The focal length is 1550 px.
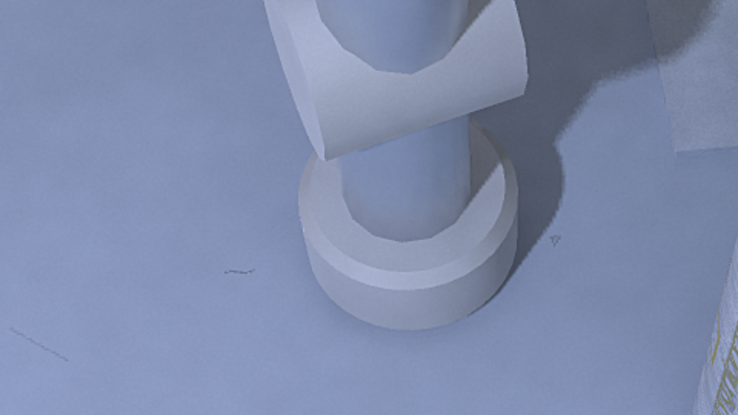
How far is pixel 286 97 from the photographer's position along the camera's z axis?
0.547 meters

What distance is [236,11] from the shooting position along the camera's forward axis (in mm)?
568

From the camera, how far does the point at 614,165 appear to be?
52.3 cm

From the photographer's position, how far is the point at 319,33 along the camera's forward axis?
0.390 meters

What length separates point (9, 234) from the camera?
52.6 centimetres

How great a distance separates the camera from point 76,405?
1.611ft
